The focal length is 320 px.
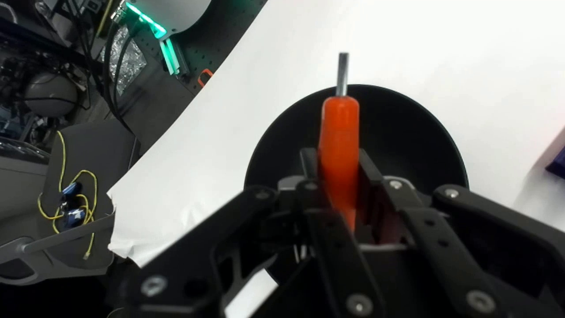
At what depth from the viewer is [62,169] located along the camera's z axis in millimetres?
1190

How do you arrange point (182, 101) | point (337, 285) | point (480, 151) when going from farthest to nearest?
point (182, 101), point (480, 151), point (337, 285)

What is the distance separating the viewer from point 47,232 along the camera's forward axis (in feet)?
3.731

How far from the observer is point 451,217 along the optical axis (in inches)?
4.61

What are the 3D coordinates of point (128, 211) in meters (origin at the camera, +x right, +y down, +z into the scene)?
(-0.210, 0.069, 0.437)

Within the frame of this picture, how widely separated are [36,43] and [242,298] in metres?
0.830

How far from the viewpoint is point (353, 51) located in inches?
15.03

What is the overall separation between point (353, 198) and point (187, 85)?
0.523 m

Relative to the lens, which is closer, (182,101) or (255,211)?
(255,211)

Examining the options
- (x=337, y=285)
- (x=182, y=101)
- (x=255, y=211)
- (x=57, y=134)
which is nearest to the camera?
(x=337, y=285)

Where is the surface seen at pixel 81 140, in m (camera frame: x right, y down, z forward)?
(-0.732, -0.073, 1.169)

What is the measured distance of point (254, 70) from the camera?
44.5 centimetres

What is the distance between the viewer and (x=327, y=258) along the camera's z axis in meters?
0.083

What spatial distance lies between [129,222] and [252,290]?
196 mm

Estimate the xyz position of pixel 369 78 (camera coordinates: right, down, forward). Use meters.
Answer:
(0.095, -0.091, 0.363)

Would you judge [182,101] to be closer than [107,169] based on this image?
Yes

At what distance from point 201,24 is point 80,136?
83.9 cm

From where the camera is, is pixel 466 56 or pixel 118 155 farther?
pixel 118 155

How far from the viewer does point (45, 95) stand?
220.6 cm

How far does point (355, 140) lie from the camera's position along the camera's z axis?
0.147m

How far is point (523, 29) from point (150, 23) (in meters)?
0.582

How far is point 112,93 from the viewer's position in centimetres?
75.8

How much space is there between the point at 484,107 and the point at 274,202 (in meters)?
0.262
